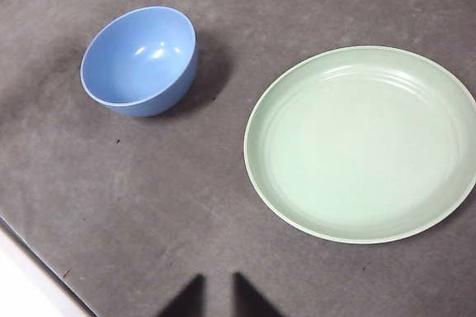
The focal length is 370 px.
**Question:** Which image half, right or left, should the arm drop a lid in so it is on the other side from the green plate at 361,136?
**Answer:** Left.

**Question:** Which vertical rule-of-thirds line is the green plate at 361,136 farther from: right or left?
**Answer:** Left.

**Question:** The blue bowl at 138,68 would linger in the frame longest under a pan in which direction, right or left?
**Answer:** Left.

